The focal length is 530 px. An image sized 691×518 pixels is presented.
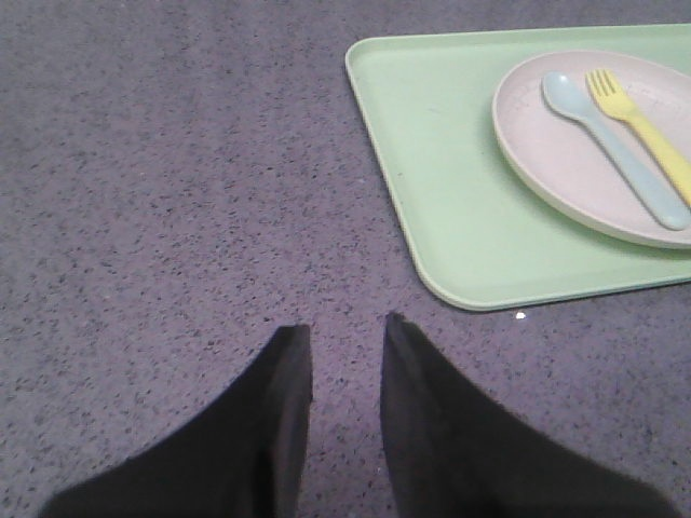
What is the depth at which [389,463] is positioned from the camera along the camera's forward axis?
106 millimetres

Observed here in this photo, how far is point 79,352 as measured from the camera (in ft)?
0.90

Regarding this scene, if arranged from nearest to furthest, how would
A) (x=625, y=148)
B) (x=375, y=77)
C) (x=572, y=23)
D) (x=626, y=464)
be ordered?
(x=626, y=464), (x=625, y=148), (x=375, y=77), (x=572, y=23)

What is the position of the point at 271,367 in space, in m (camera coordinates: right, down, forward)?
(-0.014, 0.024, 0.096)

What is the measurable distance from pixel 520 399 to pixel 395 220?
13.0 centimetres

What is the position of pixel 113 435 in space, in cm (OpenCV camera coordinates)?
(-10.9, 9.4, 25.0)

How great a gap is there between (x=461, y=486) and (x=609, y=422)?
24.5 centimetres

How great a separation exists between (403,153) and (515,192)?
0.270ft

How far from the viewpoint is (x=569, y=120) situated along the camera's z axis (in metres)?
0.41

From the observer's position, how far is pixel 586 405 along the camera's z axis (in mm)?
276

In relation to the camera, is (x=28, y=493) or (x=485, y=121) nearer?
(x=28, y=493)

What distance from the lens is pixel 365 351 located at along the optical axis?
28.6 centimetres

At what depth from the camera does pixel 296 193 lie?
1.155 ft

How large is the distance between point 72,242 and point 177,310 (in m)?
0.08

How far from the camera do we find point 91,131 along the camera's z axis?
37.5 centimetres

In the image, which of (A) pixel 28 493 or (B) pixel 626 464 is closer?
(A) pixel 28 493

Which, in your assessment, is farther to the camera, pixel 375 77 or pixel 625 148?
pixel 375 77

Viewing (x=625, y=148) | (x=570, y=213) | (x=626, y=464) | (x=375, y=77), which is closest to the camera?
(x=626, y=464)

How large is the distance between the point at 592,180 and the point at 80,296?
33.4 cm

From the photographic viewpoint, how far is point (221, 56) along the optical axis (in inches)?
17.32

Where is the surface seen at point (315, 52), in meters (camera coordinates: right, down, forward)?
(-0.026, -0.156, 0.454)

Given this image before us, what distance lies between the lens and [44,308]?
28.8 cm

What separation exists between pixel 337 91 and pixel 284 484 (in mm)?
372
